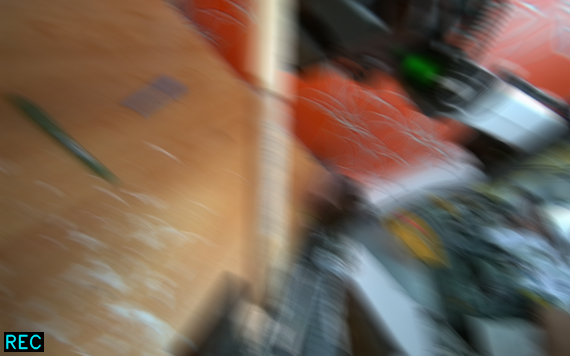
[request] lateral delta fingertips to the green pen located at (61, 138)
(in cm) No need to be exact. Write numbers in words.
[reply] Left: twenty-nine centimetres.
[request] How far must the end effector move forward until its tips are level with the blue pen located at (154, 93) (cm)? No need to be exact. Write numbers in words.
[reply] Thirty-six centimetres.
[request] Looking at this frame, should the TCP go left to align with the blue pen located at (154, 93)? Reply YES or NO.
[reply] YES.
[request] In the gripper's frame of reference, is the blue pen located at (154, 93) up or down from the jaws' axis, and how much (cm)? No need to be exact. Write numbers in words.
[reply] Up: four centimetres.
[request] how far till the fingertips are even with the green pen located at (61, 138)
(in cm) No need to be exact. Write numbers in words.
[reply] Nineteen centimetres.
